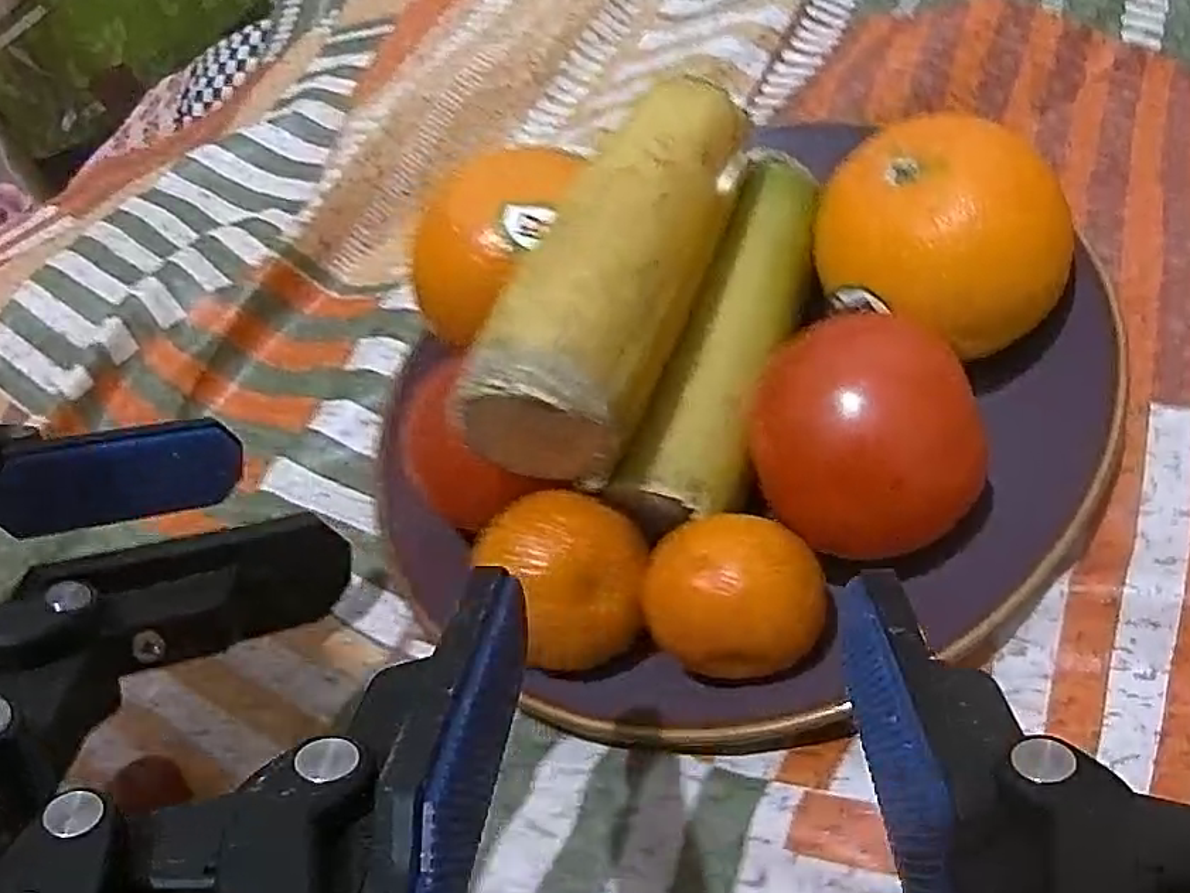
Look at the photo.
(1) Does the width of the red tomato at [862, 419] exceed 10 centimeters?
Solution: no
